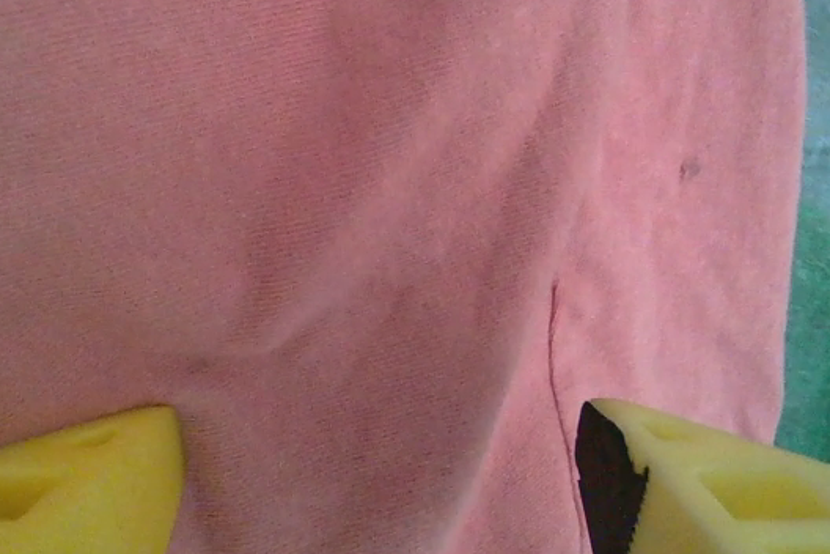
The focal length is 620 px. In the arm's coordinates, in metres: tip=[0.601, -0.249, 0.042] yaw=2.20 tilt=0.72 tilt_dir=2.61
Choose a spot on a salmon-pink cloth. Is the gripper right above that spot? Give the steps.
Salmon-pink cloth: at (368, 148)
Spot straight below the gripper: (332, 403)
Error right in the image ≈ 0.007 m
Error up in the image ≈ 0.042 m
Image right, in the arm's axes = (cos(yaw), sin(yaw)) = (cos(2.20), sin(2.20)) = (-0.589, 0.808)
Image up, in the arm's axes = (-sin(yaw), cos(yaw)) = (-0.808, -0.589)
Move = error right · image right + error up · image up = 0.007 · (-0.589, 0.808) + 0.042 · (-0.808, -0.589) = (-0.038, -0.019) m
Goal = tip + move = (0.601, -0.249) + (-0.038, -0.019) = (0.563, -0.268) m
Distance to move = √((-0.038)² + (-0.019)²) = 0.042 m
Lined up (within 0.02 m)? 0.042 ≥ 0.02, so no
